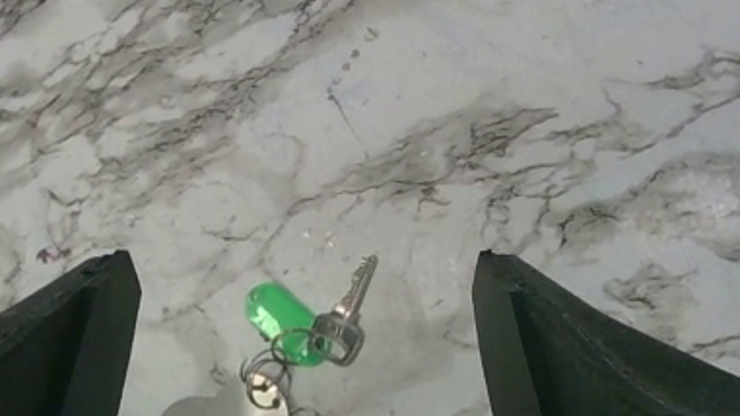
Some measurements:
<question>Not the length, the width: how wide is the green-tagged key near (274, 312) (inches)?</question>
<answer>Approximately 0.9 inches</answer>
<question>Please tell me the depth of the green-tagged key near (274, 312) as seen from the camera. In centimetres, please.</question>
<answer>Approximately 36.9 centimetres</answer>
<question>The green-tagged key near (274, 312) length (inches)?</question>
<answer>Approximately 1.9 inches</answer>
